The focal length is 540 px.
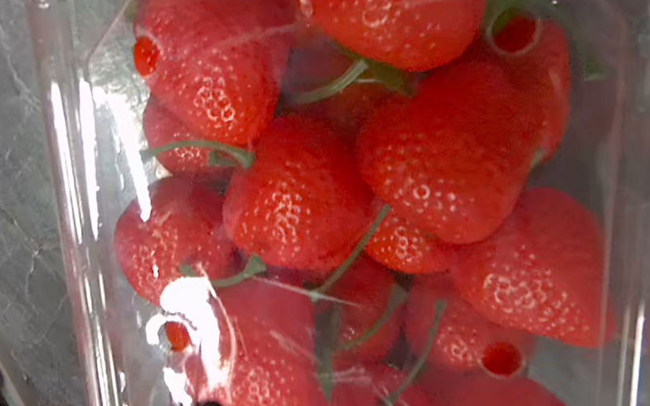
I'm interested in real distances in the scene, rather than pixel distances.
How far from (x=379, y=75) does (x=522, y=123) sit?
1.40 inches

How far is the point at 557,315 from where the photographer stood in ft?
0.529

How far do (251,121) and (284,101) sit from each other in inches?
0.43

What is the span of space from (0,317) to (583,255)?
0.230 meters

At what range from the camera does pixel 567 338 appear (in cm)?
16.7

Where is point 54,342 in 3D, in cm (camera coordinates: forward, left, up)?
(24.0, 12.4, -6.1)

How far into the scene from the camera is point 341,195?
5.82 inches

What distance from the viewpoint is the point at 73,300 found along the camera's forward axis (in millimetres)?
227

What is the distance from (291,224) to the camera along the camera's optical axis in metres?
0.146

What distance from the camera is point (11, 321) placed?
0.779 feet

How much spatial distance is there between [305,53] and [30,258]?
0.163m

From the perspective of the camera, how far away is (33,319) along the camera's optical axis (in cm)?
23.6

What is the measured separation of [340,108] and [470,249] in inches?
1.97

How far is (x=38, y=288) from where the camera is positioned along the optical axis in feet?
0.756

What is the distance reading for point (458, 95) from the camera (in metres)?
0.138

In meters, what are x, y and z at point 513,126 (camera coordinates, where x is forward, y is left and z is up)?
(0.143, -0.043, 0.018)

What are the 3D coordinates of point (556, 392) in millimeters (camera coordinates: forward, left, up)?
(173, -58, -46)
